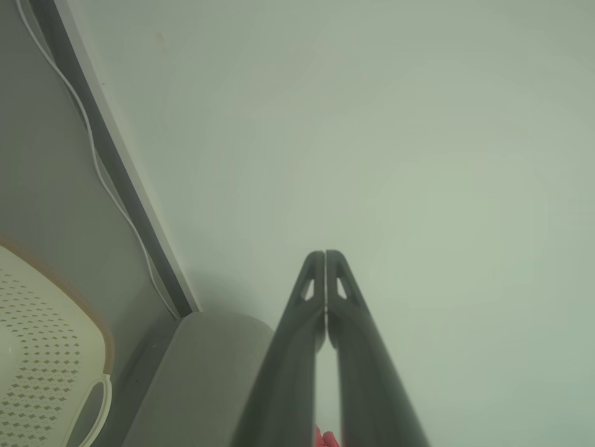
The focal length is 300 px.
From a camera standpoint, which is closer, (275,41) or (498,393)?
(275,41)

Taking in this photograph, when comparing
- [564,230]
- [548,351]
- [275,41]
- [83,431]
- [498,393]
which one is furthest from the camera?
[498,393]

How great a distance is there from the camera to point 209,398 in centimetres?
56.7

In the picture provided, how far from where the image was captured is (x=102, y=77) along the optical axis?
24.02 inches

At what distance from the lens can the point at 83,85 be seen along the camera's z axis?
614mm

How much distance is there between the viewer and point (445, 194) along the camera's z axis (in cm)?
61.8

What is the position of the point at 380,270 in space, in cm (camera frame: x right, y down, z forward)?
(21.6, 12.0, 75.5)

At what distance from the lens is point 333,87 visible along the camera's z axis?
55.3cm

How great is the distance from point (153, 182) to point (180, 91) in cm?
22.2

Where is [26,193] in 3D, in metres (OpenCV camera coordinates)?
(-0.446, -0.049, 0.528)

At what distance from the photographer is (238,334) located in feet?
2.275

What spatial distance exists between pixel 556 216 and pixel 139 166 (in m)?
0.924

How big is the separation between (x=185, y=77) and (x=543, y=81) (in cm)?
64.1

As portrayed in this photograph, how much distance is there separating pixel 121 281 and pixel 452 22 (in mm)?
835

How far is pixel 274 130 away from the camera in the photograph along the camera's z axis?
61.2 cm

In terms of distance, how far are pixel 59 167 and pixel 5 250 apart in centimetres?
30.8

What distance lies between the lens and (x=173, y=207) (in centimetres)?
75.0

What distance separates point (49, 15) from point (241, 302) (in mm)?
739

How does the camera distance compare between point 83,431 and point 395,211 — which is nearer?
point 83,431

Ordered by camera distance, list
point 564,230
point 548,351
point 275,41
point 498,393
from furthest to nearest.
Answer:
point 498,393 > point 548,351 > point 564,230 > point 275,41

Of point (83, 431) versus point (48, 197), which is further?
point (48, 197)

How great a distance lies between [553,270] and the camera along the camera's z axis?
66.0cm

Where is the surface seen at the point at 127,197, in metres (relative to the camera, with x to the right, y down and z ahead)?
(-0.390, -0.061, 0.741)
